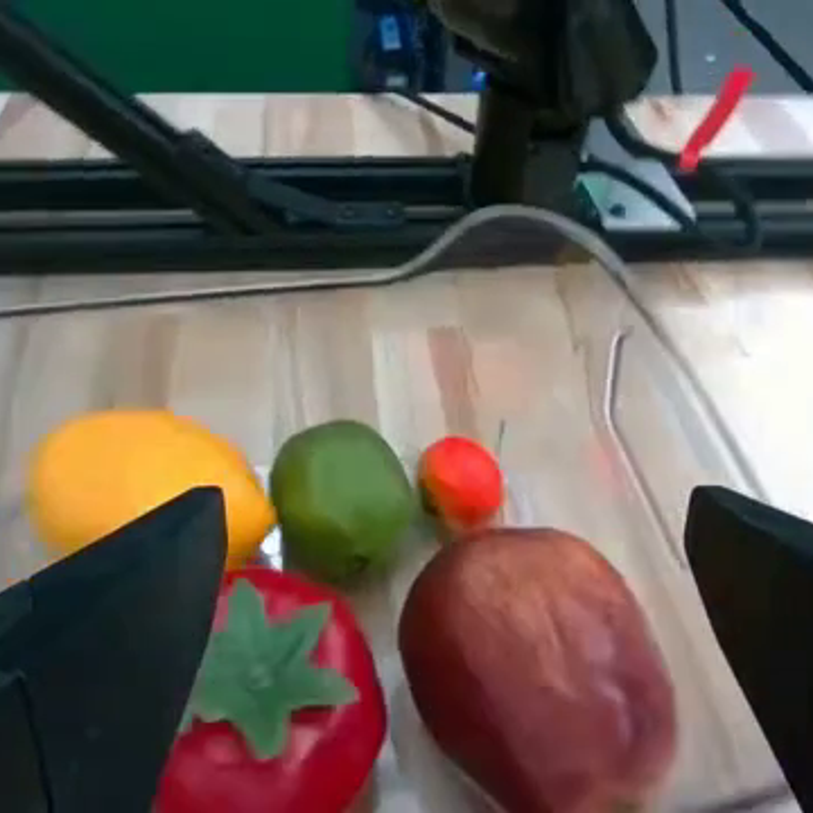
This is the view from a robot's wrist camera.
Operator: Which is closest to the camera between the tomato and the green fruit? Tell me briefly.
Robot: Looks like the tomato.
Operator: Grasp planning: width of the green fruit in mm? No need to be exact. Tell me briefly.
Robot: Roughly 43 millimeters.
